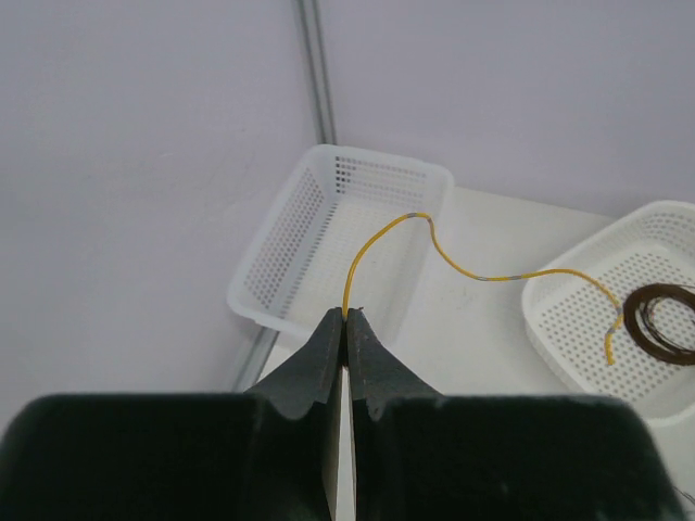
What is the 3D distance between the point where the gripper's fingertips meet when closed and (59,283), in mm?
331

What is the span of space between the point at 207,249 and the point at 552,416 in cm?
56.9

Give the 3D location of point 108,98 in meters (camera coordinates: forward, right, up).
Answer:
(0.371, -0.200, 0.157)

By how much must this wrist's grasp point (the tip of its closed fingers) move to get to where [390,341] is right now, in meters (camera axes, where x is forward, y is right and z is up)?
(0.492, 0.086, -0.084)

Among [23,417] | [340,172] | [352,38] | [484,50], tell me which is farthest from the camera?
[340,172]

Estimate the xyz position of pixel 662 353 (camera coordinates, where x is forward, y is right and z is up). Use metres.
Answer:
(0.580, 0.469, -0.110)

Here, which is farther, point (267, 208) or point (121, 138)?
point (267, 208)

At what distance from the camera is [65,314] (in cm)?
38.9

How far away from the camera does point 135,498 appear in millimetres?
28

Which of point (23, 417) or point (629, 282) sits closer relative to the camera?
point (23, 417)

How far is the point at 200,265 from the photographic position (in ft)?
1.837

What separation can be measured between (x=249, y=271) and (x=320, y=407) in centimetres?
59.9

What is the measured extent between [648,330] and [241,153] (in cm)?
64.4

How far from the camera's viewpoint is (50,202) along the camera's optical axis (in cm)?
34.8

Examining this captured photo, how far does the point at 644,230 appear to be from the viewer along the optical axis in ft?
2.122

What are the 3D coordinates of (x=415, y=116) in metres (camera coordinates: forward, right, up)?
(0.700, 0.136, 0.267)

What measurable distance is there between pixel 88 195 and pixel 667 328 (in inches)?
29.96

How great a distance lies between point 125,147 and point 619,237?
68.3cm

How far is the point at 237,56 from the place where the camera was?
517mm

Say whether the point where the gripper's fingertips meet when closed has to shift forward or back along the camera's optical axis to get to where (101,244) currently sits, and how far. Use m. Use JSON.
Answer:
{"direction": "forward", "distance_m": 0.257}

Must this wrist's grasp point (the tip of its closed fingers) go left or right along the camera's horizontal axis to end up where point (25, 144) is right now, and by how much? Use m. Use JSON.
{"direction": "left", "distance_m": 0.231}

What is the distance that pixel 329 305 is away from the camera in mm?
708

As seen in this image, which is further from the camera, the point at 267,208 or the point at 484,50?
the point at 267,208

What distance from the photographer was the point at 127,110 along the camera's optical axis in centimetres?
39.3

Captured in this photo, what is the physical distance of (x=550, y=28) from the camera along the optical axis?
51.0 centimetres

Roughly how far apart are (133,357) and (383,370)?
18.51 inches

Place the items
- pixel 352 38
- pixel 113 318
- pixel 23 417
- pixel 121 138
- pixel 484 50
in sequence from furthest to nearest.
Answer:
pixel 352 38, pixel 484 50, pixel 113 318, pixel 121 138, pixel 23 417
